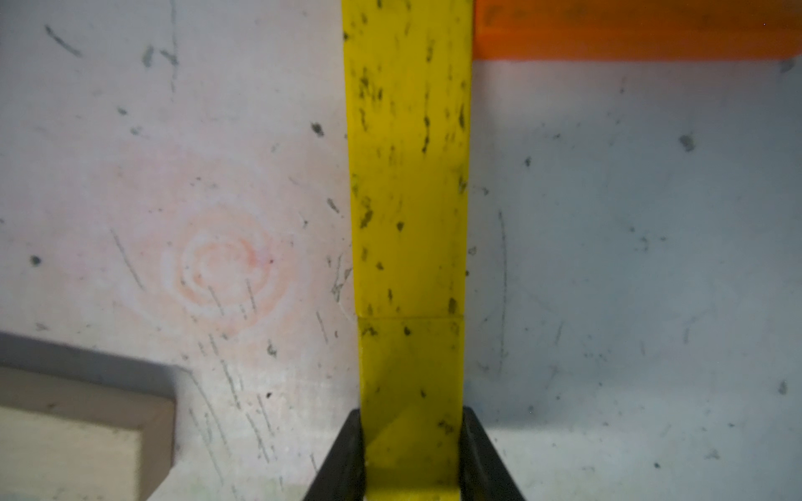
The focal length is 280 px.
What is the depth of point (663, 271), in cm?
8.8
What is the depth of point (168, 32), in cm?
7.6
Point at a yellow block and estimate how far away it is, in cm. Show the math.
Location: (405, 39)
Edge pixels: (353, 250), (465, 250)
Apparent span = 465 - 353 = 112 px
True span ≈ 2.8 cm
Depth = focal length · true span / apparent span = 280 · 2.8 / 112 = 7.0 cm
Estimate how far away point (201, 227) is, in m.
0.09
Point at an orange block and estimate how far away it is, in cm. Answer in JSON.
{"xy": [602, 30], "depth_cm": 6.5}
